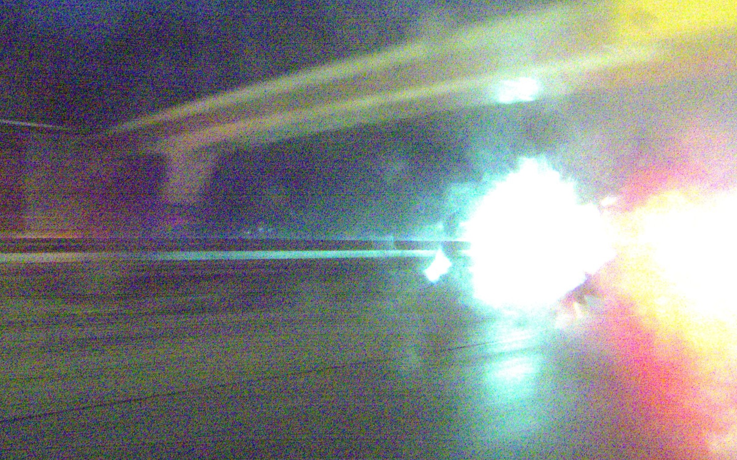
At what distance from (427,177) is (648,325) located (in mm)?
46779

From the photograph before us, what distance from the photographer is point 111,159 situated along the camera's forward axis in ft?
48.2

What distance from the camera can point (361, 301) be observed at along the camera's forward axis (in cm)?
905

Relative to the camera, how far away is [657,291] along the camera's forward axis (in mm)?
11833

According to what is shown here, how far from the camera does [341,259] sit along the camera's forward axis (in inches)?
438

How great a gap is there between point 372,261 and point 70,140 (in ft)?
34.1

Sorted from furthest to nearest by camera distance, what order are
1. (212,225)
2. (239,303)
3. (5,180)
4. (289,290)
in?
1. (212,225)
2. (5,180)
3. (289,290)
4. (239,303)

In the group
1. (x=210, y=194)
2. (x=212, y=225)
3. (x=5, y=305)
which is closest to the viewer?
(x=5, y=305)

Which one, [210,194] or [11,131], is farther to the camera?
[210,194]

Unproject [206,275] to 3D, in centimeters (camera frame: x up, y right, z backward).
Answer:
(-95, -354, -973)

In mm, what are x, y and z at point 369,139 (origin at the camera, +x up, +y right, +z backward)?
(8367, 104, -43192)

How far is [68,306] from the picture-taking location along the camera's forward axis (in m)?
7.52

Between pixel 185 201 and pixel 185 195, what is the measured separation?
406 mm

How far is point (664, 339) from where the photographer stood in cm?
657

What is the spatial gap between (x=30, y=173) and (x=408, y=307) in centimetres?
1249

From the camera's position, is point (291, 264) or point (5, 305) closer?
point (5, 305)

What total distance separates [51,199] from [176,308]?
8587mm

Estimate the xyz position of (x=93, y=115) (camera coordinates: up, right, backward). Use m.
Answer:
(3.51, -8.80, -14.12)

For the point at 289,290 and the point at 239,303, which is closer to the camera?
the point at 239,303

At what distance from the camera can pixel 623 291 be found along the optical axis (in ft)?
37.7

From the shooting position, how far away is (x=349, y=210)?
115 ft

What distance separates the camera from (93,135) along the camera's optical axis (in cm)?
1422

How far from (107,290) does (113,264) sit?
0.48 metres
